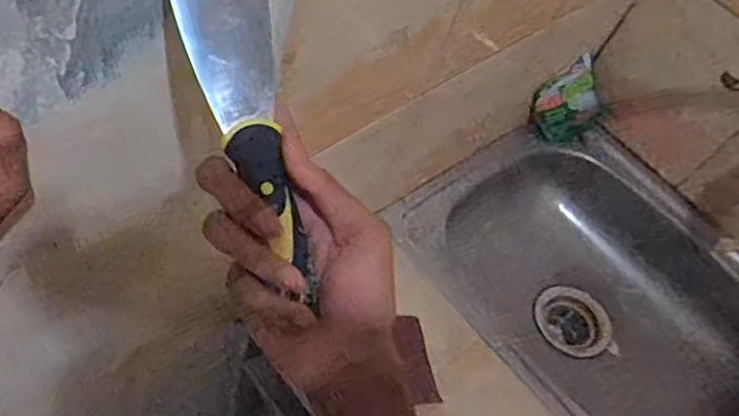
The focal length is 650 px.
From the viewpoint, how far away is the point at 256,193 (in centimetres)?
32.2

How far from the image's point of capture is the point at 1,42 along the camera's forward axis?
282 millimetres

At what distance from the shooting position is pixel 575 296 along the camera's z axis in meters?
0.992

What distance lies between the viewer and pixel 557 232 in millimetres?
1021

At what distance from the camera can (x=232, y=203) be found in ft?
1.039

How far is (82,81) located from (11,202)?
0.077 m

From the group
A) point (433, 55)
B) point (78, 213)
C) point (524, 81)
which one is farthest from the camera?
point (524, 81)

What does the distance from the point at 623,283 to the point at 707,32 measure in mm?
341

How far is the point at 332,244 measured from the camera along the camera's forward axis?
33.8cm

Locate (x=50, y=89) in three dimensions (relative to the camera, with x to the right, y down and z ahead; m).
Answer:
(-0.172, -0.064, 0.324)

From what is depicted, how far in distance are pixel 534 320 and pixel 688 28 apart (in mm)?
417

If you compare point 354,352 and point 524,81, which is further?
point 524,81

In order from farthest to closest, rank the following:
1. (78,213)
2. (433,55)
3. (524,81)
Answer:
1. (524,81)
2. (433,55)
3. (78,213)

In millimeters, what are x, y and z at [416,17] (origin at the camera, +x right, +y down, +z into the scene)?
(32, -152, 534)

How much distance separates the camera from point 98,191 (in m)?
0.431

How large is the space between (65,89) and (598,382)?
0.832 metres

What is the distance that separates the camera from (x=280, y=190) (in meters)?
0.329

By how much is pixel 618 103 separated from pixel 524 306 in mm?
309

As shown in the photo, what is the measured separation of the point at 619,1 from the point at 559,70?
0.106 m

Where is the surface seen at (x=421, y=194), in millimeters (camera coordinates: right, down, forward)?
(59, -18, 879)

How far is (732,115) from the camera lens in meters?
0.887

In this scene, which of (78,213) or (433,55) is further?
(433,55)
